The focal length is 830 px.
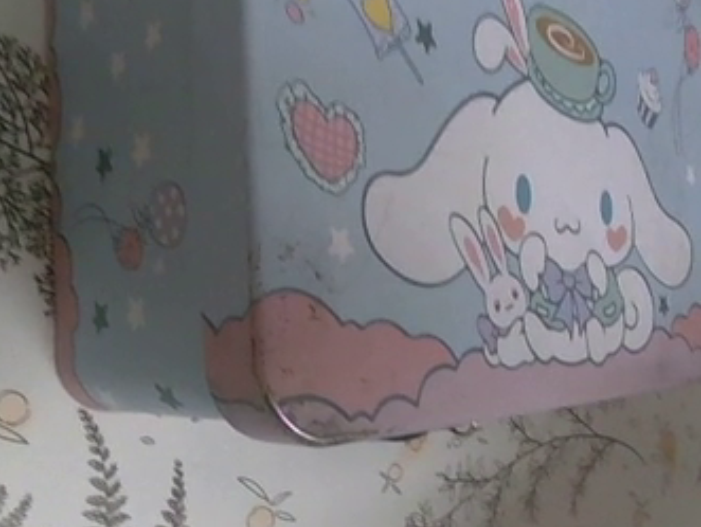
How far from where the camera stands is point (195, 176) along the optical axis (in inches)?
5.41

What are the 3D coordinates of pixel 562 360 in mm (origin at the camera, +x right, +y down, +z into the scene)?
(47, 22, 182)

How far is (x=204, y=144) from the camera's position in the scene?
0.444 ft

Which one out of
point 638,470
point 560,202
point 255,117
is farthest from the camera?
point 638,470

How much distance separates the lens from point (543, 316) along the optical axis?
0.18 m

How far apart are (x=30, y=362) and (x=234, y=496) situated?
0.208 ft

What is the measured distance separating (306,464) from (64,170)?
0.333ft

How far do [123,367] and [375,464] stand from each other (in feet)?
0.35

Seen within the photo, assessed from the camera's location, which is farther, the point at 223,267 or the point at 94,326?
the point at 94,326

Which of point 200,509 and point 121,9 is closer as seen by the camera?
point 121,9

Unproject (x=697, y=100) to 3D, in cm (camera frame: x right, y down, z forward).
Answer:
(9.9, -4.6, 24.1)

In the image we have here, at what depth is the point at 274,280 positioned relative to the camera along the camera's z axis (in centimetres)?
12.7

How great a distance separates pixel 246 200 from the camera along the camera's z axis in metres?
0.13

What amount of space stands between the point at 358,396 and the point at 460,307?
1.26 inches

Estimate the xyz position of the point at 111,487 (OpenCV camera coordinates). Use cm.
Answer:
(-5.4, 5.1, 18.3)

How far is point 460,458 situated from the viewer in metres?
0.27

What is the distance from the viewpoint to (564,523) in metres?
0.31

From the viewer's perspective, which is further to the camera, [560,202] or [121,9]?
[560,202]

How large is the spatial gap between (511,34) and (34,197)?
10.7 cm

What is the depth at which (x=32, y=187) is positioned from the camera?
0.18 meters

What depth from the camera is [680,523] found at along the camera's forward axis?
0.38 metres

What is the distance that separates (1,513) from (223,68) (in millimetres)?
103

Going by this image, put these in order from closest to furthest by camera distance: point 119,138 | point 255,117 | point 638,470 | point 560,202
1. point 255,117
2. point 119,138
3. point 560,202
4. point 638,470
